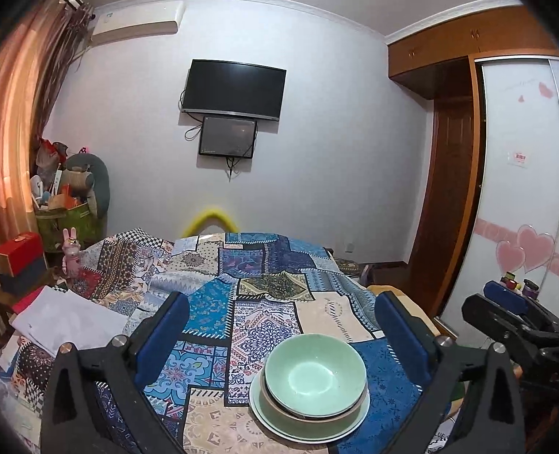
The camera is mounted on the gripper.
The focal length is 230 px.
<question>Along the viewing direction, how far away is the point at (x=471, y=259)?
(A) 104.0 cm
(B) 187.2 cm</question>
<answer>(A)</answer>
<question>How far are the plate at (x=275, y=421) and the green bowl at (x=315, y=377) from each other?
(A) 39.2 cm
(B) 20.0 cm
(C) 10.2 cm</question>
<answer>(C)</answer>
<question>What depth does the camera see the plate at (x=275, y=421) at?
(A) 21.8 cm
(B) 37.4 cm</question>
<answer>(A)</answer>
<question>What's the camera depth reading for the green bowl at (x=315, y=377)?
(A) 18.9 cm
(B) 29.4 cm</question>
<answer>(B)</answer>
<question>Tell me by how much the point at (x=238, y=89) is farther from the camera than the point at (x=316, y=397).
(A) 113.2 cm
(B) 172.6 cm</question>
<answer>(A)</answer>
